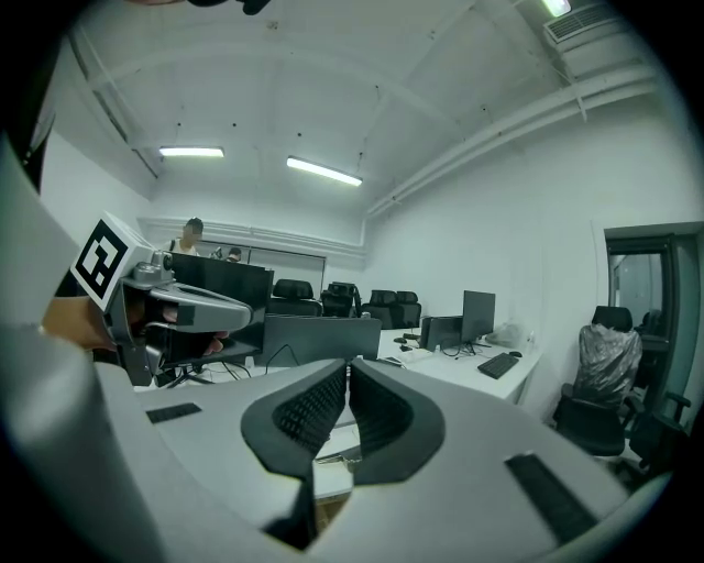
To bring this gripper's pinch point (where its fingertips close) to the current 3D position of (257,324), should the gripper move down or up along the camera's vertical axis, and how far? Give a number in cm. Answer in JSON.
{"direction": "down", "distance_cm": 14.0}

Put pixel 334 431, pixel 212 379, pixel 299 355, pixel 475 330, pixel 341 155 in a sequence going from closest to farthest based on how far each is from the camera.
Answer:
pixel 334 431, pixel 212 379, pixel 299 355, pixel 475 330, pixel 341 155

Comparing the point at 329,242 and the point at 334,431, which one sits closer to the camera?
the point at 334,431

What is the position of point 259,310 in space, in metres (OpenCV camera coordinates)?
(-0.389, 0.132, 0.613)

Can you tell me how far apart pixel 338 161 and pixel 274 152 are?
117.1cm

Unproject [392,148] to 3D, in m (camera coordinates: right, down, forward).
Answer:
(0.603, -2.110, 2.280)

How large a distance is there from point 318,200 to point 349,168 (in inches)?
44.80

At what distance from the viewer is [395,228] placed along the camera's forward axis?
11.074 ft

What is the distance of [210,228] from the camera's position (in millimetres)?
2607

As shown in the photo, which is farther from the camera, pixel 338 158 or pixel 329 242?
pixel 329 242

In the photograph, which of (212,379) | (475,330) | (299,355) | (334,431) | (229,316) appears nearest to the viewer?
(229,316)

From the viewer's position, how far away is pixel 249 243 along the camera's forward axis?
3.375m

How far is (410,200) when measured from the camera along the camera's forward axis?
2990 millimetres

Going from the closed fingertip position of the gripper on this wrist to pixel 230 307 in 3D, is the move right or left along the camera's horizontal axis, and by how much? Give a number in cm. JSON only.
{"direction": "left", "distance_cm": 11.6}

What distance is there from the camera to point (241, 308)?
5.95 inches

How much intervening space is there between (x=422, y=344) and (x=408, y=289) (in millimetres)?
1837

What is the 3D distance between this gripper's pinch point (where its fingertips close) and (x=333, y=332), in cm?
73.7

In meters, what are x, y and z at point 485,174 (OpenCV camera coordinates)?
(1.661, -1.324, 1.584)

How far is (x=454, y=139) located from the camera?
182.7cm

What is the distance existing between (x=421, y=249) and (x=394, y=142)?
70.45 inches

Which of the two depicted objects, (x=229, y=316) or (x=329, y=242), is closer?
(x=229, y=316)

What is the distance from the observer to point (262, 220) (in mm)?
3211

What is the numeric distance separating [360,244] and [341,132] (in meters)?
2.211

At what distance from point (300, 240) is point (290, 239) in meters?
0.205

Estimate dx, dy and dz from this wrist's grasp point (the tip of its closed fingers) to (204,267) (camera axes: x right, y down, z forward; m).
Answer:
(-0.479, -0.086, 0.319)

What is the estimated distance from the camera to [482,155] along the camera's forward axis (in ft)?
5.211

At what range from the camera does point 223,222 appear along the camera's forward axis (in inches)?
101.78
